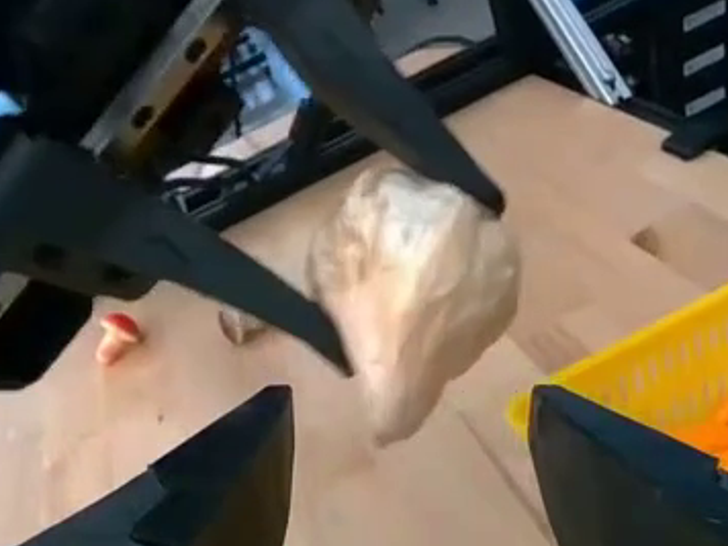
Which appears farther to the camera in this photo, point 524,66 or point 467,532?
point 524,66

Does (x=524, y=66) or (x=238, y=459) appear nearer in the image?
(x=238, y=459)

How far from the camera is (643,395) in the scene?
10.24 inches

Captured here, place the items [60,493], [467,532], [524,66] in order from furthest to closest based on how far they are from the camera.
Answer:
[524,66] > [60,493] > [467,532]

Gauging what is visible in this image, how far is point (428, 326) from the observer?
4.83 inches

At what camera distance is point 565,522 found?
9.7 cm

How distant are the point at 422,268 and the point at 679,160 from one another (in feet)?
1.21

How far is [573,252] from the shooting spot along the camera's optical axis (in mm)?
393

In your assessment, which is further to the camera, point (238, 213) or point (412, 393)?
point (238, 213)

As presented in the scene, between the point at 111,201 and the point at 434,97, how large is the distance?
1.629ft

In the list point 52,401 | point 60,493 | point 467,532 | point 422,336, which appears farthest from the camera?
point 52,401

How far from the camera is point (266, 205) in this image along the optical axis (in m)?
0.58

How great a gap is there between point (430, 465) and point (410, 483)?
0.044ft

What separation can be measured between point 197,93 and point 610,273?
10.69 inches

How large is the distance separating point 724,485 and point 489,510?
22.7cm

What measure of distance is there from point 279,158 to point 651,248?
0.32 meters

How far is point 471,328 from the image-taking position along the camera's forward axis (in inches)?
5.02

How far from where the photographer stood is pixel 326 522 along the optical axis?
0.30 metres

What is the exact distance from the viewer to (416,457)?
1.037ft

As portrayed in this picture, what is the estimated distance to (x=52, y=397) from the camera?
0.46 metres

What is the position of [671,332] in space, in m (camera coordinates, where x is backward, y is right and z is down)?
(-0.252, 0.118, 0.023)

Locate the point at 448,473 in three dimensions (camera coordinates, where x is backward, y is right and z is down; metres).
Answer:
(-0.302, 0.039, 0.093)

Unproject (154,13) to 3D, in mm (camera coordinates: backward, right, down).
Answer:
(-149, -46, -57)
